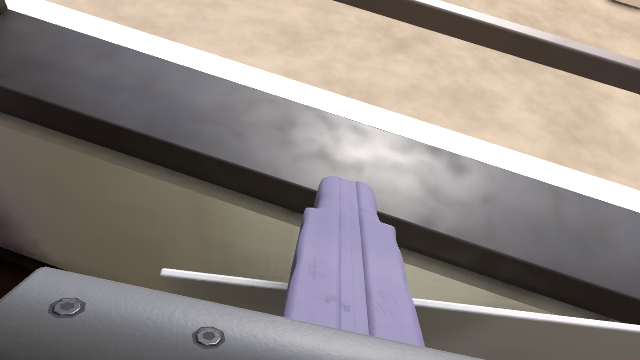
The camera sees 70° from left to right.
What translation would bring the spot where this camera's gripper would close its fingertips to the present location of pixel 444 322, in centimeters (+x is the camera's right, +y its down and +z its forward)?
(3.8, 4.3, -1.5)

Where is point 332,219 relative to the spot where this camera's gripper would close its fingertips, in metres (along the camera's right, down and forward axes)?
(-0.005, 0.001, -0.046)

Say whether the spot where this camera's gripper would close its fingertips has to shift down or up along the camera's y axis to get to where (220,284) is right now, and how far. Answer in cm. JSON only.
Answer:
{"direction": "down", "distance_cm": 2.4}

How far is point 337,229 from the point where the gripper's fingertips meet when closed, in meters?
0.051

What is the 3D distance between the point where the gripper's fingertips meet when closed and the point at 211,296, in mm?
61

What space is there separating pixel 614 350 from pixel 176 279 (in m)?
0.179

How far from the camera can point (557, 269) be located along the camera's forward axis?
0.956ft

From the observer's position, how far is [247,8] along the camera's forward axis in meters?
2.319

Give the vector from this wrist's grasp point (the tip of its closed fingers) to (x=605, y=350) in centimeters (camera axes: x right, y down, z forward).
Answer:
(11.2, 6.1, 0.6)

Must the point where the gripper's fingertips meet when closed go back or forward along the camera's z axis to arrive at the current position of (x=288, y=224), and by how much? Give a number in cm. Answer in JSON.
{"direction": "forward", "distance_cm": 13.2}

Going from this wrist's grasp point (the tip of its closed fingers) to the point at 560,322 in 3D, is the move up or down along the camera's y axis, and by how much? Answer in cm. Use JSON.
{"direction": "down", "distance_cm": 3.9}

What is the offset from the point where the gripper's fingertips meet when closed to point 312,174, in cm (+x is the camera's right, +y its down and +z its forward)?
(-1.4, -1.4, 12.3)

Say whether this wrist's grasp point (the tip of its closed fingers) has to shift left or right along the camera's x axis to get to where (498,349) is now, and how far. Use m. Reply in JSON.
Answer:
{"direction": "right", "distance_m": 0.073}

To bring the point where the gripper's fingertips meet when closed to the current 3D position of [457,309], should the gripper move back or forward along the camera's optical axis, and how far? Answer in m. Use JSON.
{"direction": "back", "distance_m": 0.030}

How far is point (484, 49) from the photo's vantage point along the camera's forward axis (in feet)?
7.992

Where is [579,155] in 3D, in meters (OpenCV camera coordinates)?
(1.147, -0.108, 2.008)

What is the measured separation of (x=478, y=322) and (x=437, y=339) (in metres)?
0.037

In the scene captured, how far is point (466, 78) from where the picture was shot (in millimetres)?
2240

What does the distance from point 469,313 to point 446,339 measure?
4.7cm

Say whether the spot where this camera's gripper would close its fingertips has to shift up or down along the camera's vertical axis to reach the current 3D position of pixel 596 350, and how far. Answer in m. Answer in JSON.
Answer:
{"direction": "down", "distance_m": 0.062}
